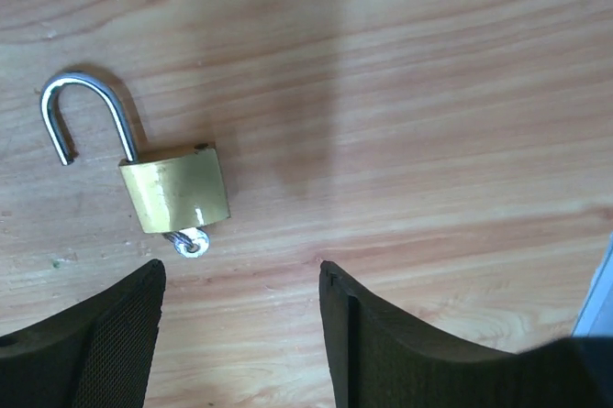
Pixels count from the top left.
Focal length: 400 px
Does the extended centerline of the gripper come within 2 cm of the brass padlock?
no
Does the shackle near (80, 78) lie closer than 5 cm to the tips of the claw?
no
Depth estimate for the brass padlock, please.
15.2 cm
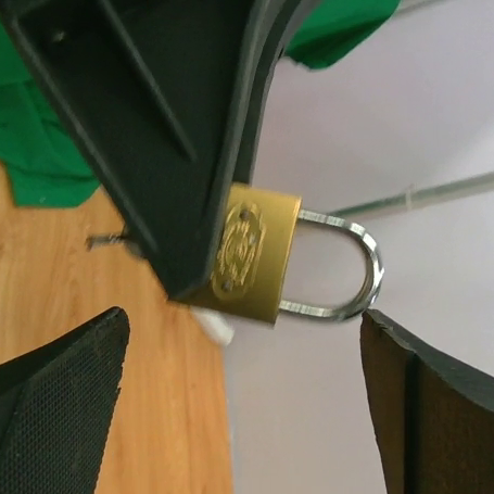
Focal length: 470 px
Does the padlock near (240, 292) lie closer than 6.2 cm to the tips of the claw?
yes
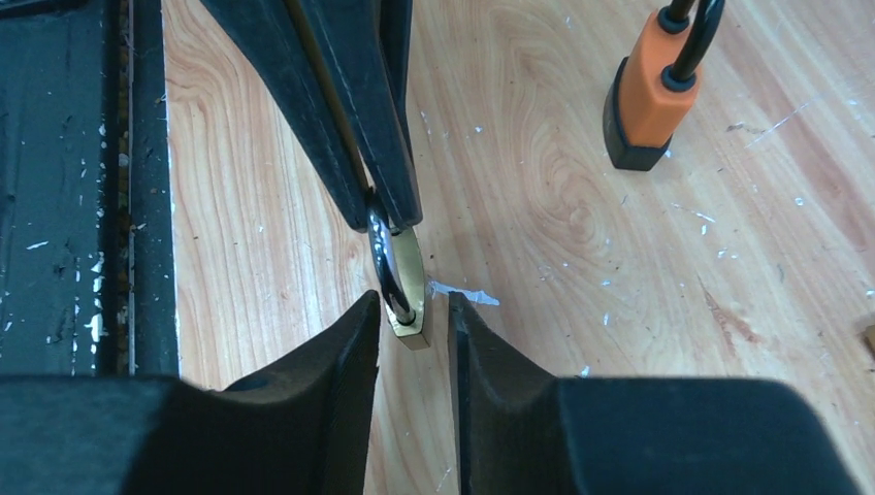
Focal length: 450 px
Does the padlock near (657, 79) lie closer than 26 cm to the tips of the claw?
yes
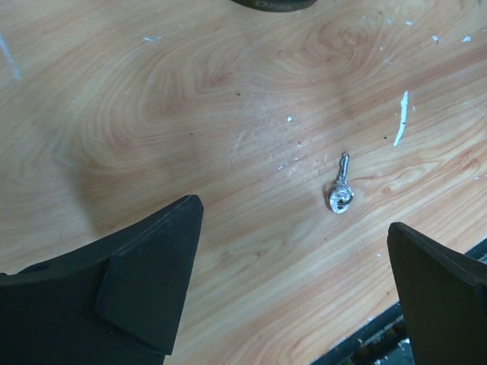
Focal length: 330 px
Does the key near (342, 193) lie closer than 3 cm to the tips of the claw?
no
